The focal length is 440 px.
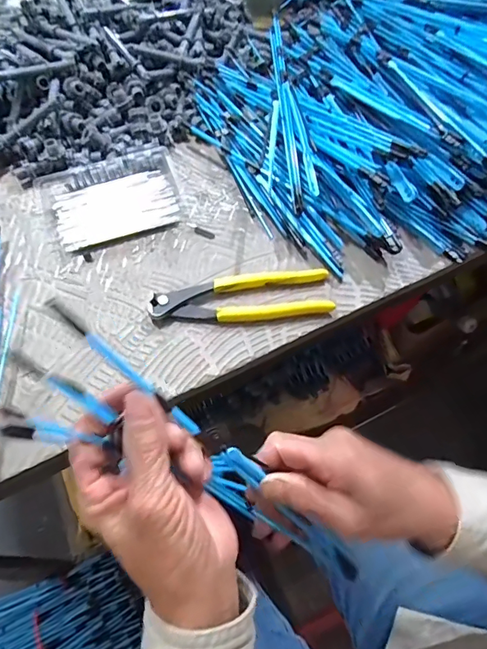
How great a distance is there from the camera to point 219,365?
0.39m

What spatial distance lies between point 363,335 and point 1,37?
31.05 inches

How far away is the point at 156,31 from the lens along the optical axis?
560 mm

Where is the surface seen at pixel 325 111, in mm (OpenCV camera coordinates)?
(87, -226, 472)

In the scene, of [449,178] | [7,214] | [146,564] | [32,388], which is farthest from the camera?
[7,214]

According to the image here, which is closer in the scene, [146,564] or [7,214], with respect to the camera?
[146,564]

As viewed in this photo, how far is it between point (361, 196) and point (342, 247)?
54mm

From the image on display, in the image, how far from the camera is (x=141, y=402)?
23.0 cm

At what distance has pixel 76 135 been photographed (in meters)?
0.51

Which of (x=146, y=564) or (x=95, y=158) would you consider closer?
(x=146, y=564)

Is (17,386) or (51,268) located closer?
(17,386)

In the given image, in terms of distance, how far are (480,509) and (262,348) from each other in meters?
0.20

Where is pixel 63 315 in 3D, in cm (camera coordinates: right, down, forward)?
(-16.9, -0.9, 41.7)

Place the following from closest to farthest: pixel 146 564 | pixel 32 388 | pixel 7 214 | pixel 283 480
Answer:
pixel 146 564 < pixel 283 480 < pixel 32 388 < pixel 7 214

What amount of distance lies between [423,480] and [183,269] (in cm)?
28.0

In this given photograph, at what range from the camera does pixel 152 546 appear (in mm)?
217

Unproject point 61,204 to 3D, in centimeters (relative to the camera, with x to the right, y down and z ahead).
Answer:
(-19.6, -13.0, 48.1)

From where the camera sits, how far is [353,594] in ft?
1.61

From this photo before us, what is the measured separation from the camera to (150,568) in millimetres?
221

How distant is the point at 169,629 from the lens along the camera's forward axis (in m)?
0.22

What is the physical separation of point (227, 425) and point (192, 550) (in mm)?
708

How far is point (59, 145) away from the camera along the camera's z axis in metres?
0.49

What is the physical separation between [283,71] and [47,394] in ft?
1.31
